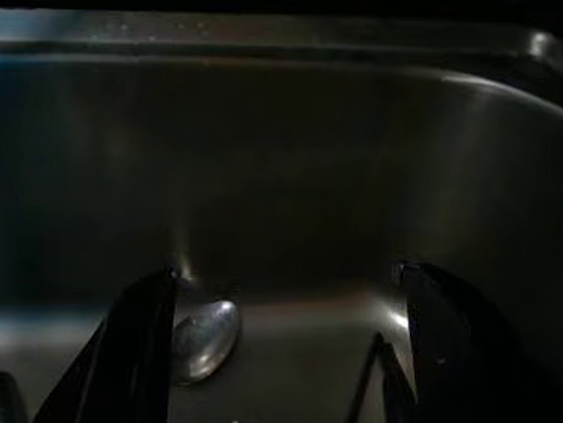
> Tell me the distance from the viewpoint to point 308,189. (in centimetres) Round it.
Somewhere near 39 centimetres.
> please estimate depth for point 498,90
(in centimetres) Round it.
It's 36 centimetres away.
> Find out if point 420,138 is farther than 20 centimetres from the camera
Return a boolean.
True
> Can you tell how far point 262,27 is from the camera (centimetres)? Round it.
Close to 35 centimetres.
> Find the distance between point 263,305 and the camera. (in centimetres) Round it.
Looks like 43 centimetres.
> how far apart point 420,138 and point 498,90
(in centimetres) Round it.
Somewhere around 5 centimetres.
